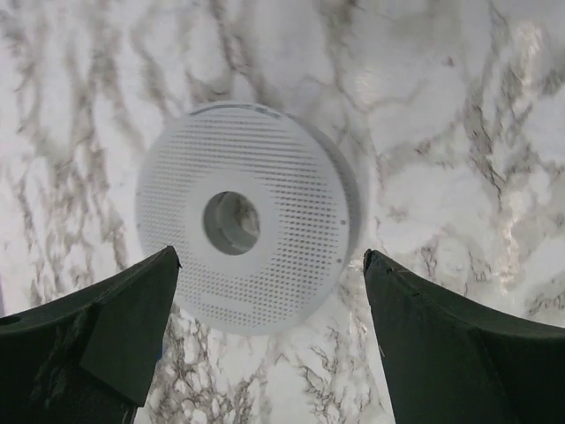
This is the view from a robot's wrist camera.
how far ahead along the gripper direction is the spool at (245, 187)
(in inches) Roughly is fine. Just the number. Answer: 5
Is the spool on the left or right of the gripper as seen in the photo? Answer: left
